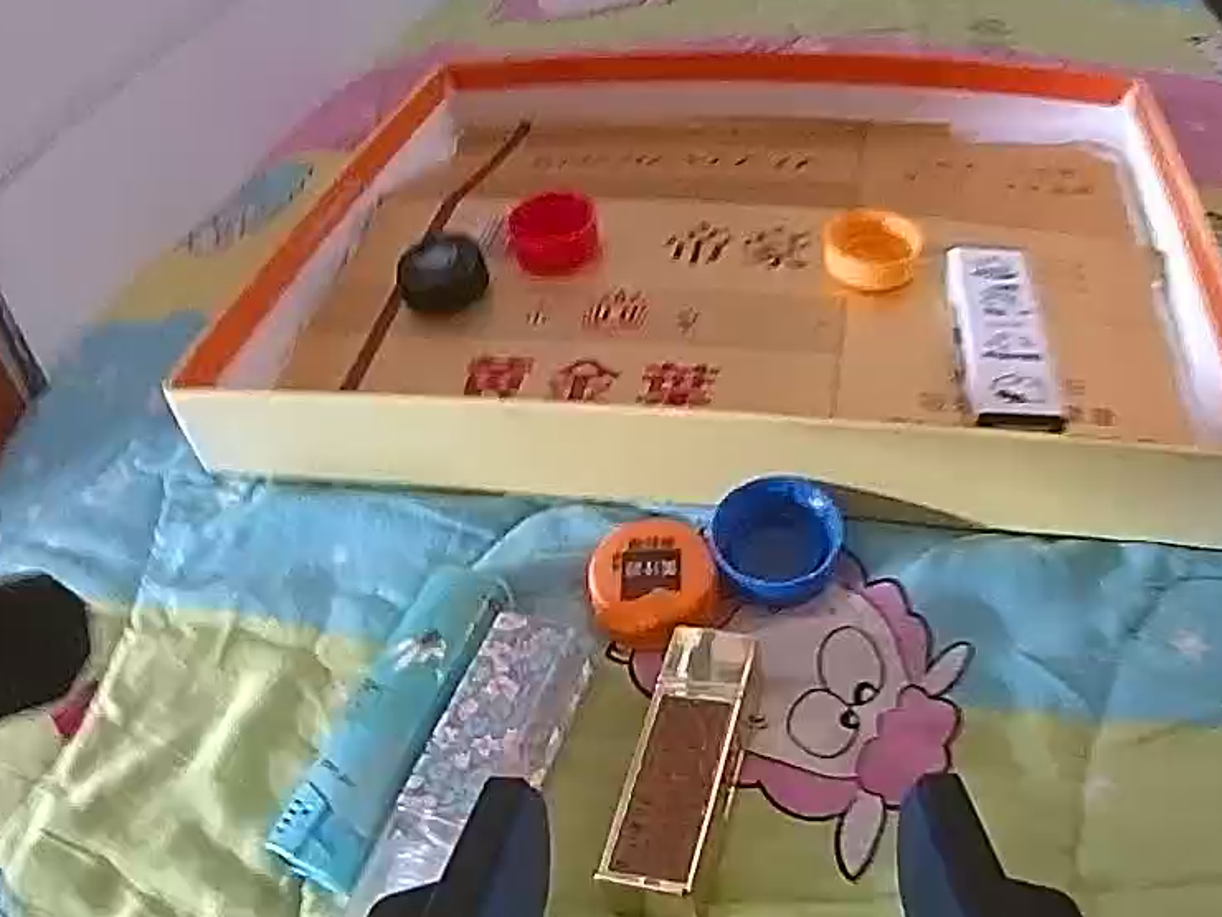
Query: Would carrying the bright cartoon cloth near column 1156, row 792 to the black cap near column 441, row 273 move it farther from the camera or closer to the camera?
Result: farther
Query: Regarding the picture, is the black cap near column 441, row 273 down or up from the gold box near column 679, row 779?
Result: up
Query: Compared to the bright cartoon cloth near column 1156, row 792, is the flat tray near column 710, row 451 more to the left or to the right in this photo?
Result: left
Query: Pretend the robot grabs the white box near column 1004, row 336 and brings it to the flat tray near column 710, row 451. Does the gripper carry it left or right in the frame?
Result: left
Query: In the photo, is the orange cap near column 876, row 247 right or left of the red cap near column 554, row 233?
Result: right
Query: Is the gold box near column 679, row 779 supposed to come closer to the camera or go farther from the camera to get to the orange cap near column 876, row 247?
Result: farther
